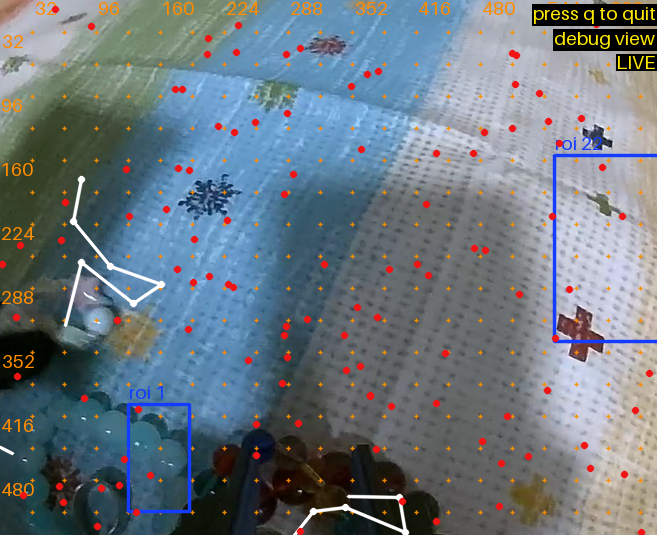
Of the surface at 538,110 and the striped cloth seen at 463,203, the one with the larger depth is the surface at 538,110.
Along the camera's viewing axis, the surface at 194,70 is 8.4 inches out.
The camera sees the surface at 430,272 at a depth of 5.9 inches.
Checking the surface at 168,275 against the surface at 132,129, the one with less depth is the surface at 168,275.
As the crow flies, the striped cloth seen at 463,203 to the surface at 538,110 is 3.2 inches.
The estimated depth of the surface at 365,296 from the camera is 5.8 inches.
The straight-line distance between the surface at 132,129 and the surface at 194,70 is 1.9 inches.
